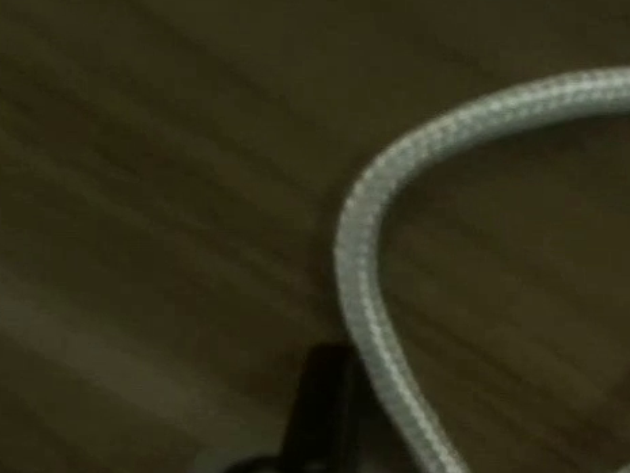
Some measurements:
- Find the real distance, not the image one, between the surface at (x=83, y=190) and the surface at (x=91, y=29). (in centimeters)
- The distance is about 2.5 centimeters.
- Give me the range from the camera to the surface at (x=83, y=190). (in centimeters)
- 16.1 centimeters from the camera.
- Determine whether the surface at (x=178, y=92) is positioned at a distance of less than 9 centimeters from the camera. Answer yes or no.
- no
